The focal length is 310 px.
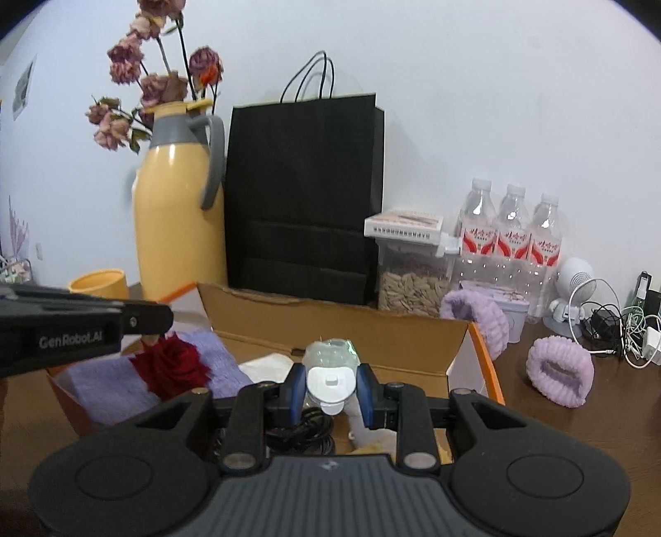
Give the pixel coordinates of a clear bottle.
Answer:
(331, 355)

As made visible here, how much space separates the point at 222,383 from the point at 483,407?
20.4 cm

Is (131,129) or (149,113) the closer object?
(149,113)

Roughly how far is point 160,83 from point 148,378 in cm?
44.2

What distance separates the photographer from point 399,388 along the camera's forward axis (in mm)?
97

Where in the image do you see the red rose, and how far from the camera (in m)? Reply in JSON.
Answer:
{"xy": [174, 366], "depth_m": 0.193}

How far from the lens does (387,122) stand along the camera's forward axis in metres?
0.467

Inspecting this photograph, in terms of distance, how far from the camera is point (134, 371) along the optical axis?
199 mm

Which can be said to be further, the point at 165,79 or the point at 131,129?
the point at 131,129

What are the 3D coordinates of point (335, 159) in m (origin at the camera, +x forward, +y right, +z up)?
(0.410, 0.006, 0.199)

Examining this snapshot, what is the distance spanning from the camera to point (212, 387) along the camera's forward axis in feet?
0.728

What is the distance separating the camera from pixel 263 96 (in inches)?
19.94

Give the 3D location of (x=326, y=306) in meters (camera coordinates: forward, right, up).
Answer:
(0.325, -0.005, -0.009)

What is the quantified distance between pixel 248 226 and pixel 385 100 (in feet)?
1.077

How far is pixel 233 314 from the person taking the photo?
36.4 centimetres

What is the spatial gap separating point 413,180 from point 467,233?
134 millimetres

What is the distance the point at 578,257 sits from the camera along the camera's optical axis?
43.3cm

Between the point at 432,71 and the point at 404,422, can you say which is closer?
the point at 404,422

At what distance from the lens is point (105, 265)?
0.822 metres
